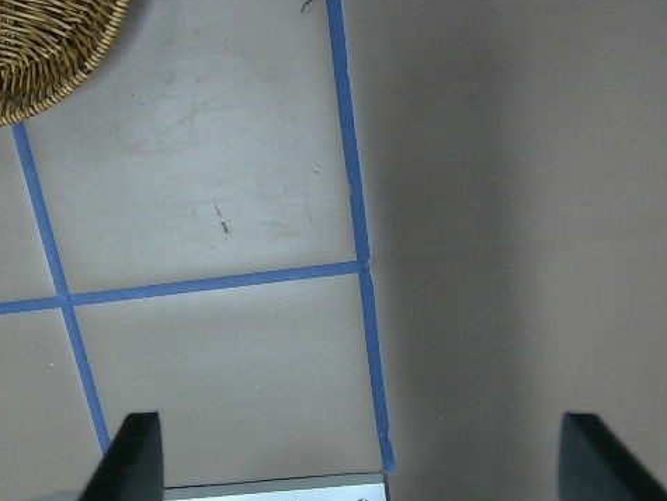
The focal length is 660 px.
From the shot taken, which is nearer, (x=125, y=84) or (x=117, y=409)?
(x=125, y=84)

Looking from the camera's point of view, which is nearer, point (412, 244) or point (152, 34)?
point (152, 34)

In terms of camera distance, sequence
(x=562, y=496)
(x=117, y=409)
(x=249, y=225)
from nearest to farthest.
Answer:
(x=562, y=496)
(x=249, y=225)
(x=117, y=409)

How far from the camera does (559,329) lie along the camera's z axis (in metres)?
0.53

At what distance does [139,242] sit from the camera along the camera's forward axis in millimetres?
501

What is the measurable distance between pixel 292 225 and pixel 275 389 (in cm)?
14.7

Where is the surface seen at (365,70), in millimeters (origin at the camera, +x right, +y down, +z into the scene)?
(22, -125, 452)

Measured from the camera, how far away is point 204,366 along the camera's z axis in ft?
1.79

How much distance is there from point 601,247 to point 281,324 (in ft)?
0.83

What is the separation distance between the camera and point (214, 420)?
0.56m

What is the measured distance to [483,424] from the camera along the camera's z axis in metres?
0.56

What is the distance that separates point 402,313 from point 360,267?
52mm

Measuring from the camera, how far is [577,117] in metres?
0.47

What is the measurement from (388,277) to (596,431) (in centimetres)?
38.0

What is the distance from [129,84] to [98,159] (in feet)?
0.20

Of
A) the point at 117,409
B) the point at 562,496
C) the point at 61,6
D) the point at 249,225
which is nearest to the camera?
the point at 562,496

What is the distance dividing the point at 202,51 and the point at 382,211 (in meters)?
0.17

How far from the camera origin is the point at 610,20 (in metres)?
0.44

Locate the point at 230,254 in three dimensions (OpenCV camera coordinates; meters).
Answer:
(-0.079, 0.003, 0.506)

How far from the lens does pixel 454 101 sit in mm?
460

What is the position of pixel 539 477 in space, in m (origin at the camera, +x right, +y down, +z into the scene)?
(0.178, 0.196, 0.586)

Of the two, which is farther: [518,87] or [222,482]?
[222,482]

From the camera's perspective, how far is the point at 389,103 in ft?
1.51
